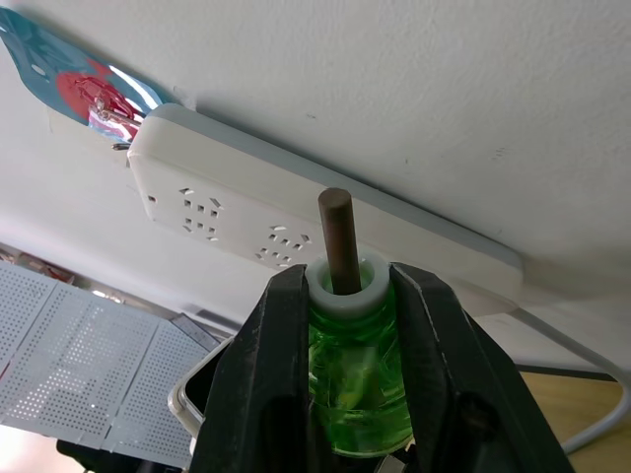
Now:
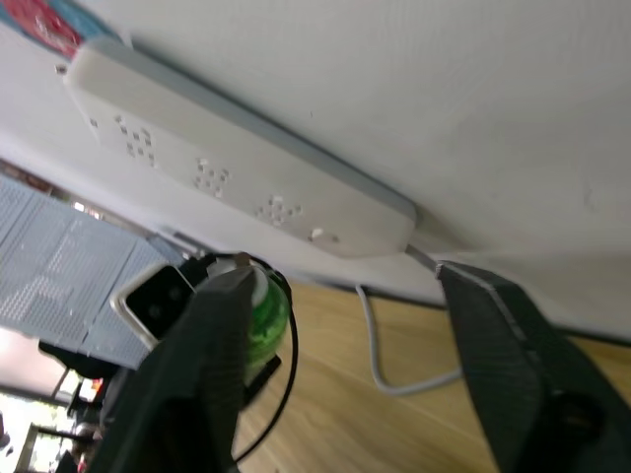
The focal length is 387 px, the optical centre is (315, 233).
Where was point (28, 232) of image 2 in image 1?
[50, 323]
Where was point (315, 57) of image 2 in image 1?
[435, 92]
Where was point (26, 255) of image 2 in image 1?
[47, 348]
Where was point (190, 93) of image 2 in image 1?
[266, 154]
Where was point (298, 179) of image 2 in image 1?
[391, 238]
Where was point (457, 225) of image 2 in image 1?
[571, 271]
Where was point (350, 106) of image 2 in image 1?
[465, 146]
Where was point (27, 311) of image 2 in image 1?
[47, 408]
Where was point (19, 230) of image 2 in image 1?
[41, 322]
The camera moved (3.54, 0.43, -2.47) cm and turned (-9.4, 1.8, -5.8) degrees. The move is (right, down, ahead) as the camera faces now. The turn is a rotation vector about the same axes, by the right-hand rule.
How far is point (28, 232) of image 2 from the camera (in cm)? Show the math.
In image 1: (50, 323)
Lens distortion: small
Corrected for the turn = (50, 323) rotated by (9.4, -1.8, 5.8) degrees = (32, 232)
Disparity in x = 32 - 28 = 4 px, too small to triangulate
Depth: about 119.8 cm
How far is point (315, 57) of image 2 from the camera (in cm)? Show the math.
In image 1: (435, 92)
Lens distortion: small
Corrected for the turn = (435, 92) rotated by (9.4, -1.8, 5.8) degrees = (448, 30)
Disparity in x = 448 - 315 = 133 px
Pixels from centre = 448 - 315 = 133 px
Depth = (focal length * move right - pixels from centre * move ahead) / disparity = (387 * 3.54 - 133 * (-2.47)) / 133 = (1369.98 - (-328.51)) / 133 = 1698.49 / 133 = 12.8 cm
